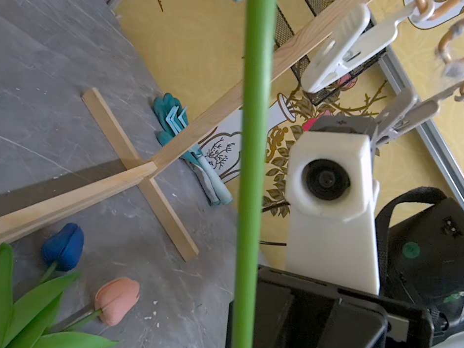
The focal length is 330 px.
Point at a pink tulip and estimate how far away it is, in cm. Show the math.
Location: (116, 298)
Opposite edges: (102, 287), (129, 310)
Apparent span = √((129 − 102)² + (310 − 287)²) = 35 px
Real span ≈ 3.5 cm
Depth = focal length × real span ÷ apparent span = 330 × 3.5 ÷ 35 = 33.0 cm
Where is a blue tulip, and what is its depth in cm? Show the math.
Location: (63, 246)
Opposite edges: (53, 236), (78, 261)
Apparent span = √((78 − 53)² + (261 − 236)²) = 35 px
Real span ≈ 3.1 cm
Depth = focal length × real span ÷ apparent span = 330 × 3.1 ÷ 35 = 29.2 cm
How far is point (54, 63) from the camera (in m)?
0.466
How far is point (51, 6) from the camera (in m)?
0.526
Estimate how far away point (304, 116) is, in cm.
70.6
